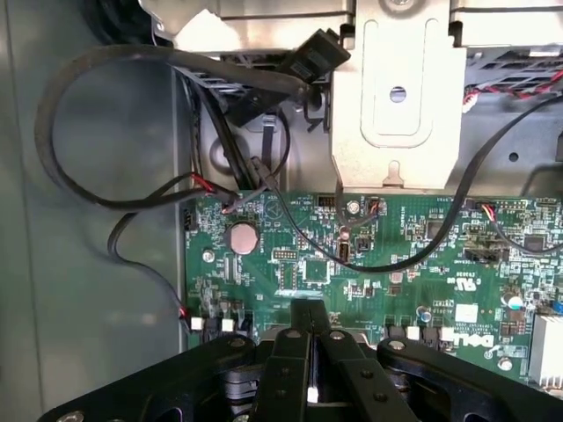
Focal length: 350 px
Question: Estimate the extra distance from the camera to the motherboard @ column 396, row 255 compared with the metal bracket @ column 396, row 106. (in m)
Answer: 0.090 m

Question: Let me know the depth of the surface at column 340, row 352. (in m)
Answer: 0.099 m

Question: Checking: how far is the surface at column 124, row 245 from my camera right now, in m?
Answer: 0.165 m

Question: Find the real distance, not the image one, between the metal bracket @ column 396, row 106 and the motherboard @ column 396, row 255. (in m)
Answer: 0.117 m

